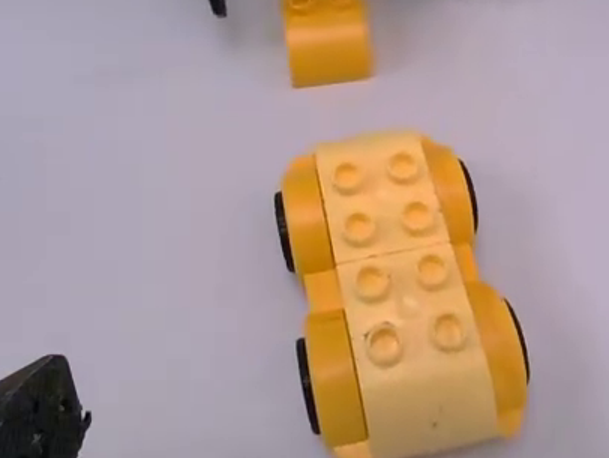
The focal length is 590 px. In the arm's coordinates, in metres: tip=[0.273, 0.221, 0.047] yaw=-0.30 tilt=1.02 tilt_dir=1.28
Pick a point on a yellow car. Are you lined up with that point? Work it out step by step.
Yellow car: at (413, 359)
Where the gripper would land if lowered straight down: (368, 438)
Offset right in the image ≈ 0.012 m
Offset up in the image ≈ 0.016 m
Image right, in the arm's axes = (cos(yaw), sin(yaw)) = (cos(-0.30), sin(-0.30)) = (0.955, -0.296)
Image up, in the arm's axes = (-sin(yaw), cos(yaw)) = (0.296, 0.955)
Move = offset right · image right + offset up · image up = 0.012 · (0.955, -0.296) + 0.016 · (0.296, 0.955) = (0.016, 0.012) m
Goal = tip + move = (0.273, 0.221) + (0.016, 0.012) = (0.289, 0.233) m
Length of the move = √(0.016² + 0.012²) = 0.02000 m
Lined up (within 0.02 m)? 0.02000 ≥ 0.02, so no
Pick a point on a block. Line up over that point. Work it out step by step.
Block: at (323, 2)
Where the gripper would land if lowered straight down: (368, 438)
Offset right in the image ≈ -0.016 m
Offset up in the image ≈ 0.156 m
Image right, in the arm's axes = (cos(yaw), sin(yaw)) = (cos(-0.30), sin(-0.30)) = (0.955, -0.296)
Image up, in the arm's axes = (-sin(yaw), cos(yaw)) = (0.296, 0.955)
Move = offset right · image right + offset up · image up = -0.016 · (0.955, -0.296) + 0.156 · (0.296, 0.955) = (0.031, 0.154) m
Goal = tip + move = (0.273, 0.221) + (0.031, 0.154) = (0.304, 0.375) m
Length of the move = √(0.031² + 0.154²) = 0.157 m
Already lined up (within 0.02 m)? 0.157 ≥ 0.02, so no
